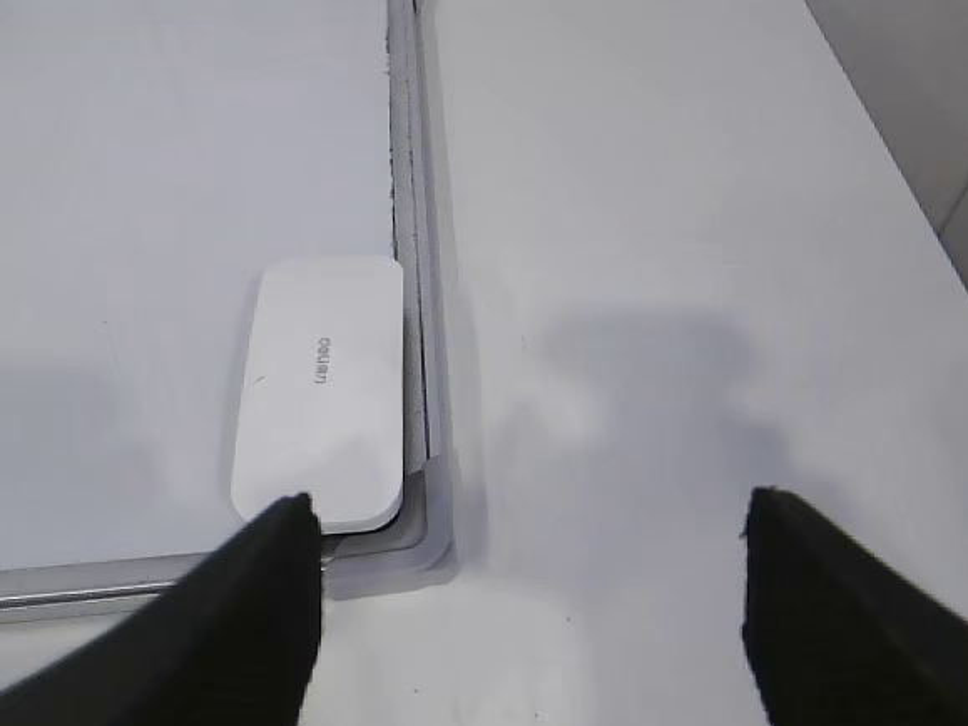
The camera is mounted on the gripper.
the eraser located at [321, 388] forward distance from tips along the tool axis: 19.6 centimetres
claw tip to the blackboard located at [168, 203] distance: 37.9 centimetres
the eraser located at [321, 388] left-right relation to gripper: Left
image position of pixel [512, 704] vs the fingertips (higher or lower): Lower
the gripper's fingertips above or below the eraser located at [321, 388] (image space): Below
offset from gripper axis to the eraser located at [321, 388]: Left: 7.9 centimetres; down: 6.8 centimetres
